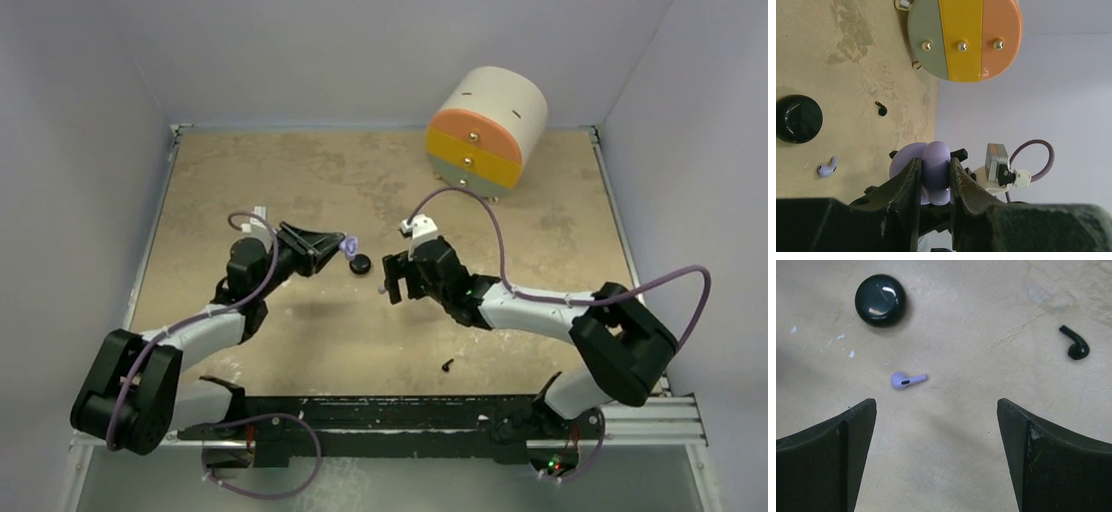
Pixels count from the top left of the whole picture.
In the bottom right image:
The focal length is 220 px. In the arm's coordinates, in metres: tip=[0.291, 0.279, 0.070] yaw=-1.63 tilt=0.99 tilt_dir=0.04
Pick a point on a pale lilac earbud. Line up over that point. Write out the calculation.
Pale lilac earbud: at (906, 380)
Going straight down, the gripper lands at: (945, 402)
Offset right in the image ≈ -0.033 m
Offset up in the image ≈ 0.020 m
Image right, in the arm's axes = (cos(yaw), sin(yaw)) = (cos(-1.63), sin(-1.63)) = (-0.059, -0.998)
Image up, in the arm's axes = (-sin(yaw), cos(yaw)) = (0.998, -0.059)
Move = offset right · image right + offset up · image up = -0.033 · (-0.059, -0.998) + 0.020 · (0.998, -0.059) = (0.022, 0.032) m
Target = tip + move = (0.291, 0.279) + (0.022, 0.032) = (0.313, 0.311) m
Length of the move = √(0.022² + 0.032²) = 0.039 m
Lined up before moving (within 0.02 m)? 0.039 ≥ 0.02, so no
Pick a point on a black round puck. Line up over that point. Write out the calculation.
Black round puck: at (879, 300)
Going straight down, the gripper lands at: (945, 402)
Offset right in the image ≈ -0.055 m
Offset up in the image ≈ 0.091 m
Image right, in the arm's axes = (cos(yaw), sin(yaw)) = (cos(-1.63), sin(-1.63)) = (-0.059, -0.998)
Image up, in the arm's axes = (-sin(yaw), cos(yaw)) = (0.998, -0.059)
Move = offset right · image right + offset up · image up = -0.055 · (-0.059, -0.998) + 0.091 · (0.998, -0.059) = (0.094, 0.050) m
Target = tip + move = (0.291, 0.279) + (0.094, 0.050) = (0.385, 0.329) m
Length of the move = √(0.094² + 0.050²) = 0.106 m
Lined up before moving (within 0.02 m)? 0.106 ≥ 0.02, so no
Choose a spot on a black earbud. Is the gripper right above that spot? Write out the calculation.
Black earbud: at (1076, 345)
Going straight down, the gripper lands at: (945, 402)
Offset right in the image ≈ 0.113 m
Offset up in the image ≈ 0.048 m
Image right, in the arm's axes = (cos(yaw), sin(yaw)) = (cos(-1.63), sin(-1.63)) = (-0.059, -0.998)
Image up, in the arm's axes = (-sin(yaw), cos(yaw)) = (0.998, -0.059)
Move = offset right · image right + offset up · image up = 0.113 · (-0.059, -0.998) + 0.048 · (0.998, -0.059) = (0.041, -0.116) m
Target = tip + move = (0.291, 0.279) + (0.041, -0.116) = (0.332, 0.163) m
Length of the move = √(0.041² + (-0.116)²) = 0.123 m
Lined up (within 0.02 m)? 0.123 ≥ 0.02, so no
